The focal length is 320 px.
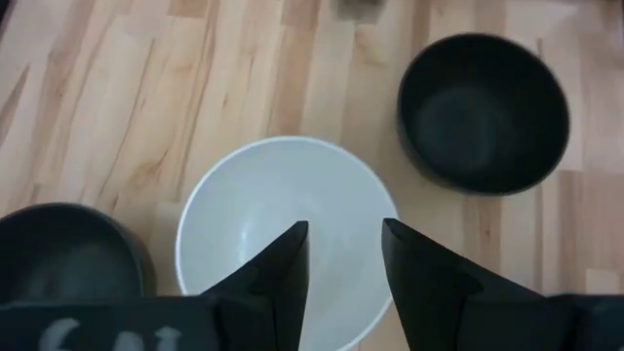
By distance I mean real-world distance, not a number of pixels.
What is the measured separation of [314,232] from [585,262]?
0.281 m

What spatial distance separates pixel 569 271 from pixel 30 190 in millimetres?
558

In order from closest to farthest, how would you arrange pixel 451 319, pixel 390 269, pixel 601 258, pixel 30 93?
pixel 451 319, pixel 390 269, pixel 601 258, pixel 30 93

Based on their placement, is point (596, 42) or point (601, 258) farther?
point (596, 42)

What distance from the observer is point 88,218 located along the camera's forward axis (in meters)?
0.258

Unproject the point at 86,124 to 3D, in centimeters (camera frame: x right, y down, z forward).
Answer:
(-24.9, -5.9, 33.9)

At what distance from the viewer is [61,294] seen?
28.3cm

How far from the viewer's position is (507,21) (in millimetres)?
374

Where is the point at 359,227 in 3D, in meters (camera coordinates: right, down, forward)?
(0.035, 0.038, 0.248)

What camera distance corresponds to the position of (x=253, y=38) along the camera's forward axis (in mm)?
364

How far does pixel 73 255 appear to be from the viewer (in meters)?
0.287

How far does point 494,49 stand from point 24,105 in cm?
49.1

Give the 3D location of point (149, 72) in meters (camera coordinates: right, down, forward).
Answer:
(-0.187, -0.120, 0.353)

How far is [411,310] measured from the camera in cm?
8.1

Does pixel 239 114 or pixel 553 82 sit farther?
pixel 239 114

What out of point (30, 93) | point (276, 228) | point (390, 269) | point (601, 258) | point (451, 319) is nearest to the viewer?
point (451, 319)

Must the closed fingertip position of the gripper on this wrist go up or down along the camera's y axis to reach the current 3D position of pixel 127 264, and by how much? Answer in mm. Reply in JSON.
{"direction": "down", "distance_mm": 59}

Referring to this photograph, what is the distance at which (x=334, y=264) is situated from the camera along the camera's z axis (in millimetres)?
265

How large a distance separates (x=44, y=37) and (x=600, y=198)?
2.105 ft

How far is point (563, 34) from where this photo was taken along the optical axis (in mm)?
371

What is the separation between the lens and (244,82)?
353mm

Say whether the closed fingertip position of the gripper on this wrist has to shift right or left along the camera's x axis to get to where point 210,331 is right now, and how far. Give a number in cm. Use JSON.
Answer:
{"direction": "left", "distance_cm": 2.2}

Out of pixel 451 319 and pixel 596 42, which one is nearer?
pixel 451 319

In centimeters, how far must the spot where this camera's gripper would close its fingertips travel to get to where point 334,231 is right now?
15.8

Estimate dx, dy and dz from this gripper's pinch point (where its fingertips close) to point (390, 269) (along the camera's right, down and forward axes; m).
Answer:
(0.013, 0.009, -0.014)

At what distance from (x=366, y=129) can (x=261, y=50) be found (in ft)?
0.494

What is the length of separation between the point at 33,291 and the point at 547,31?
1.968 ft
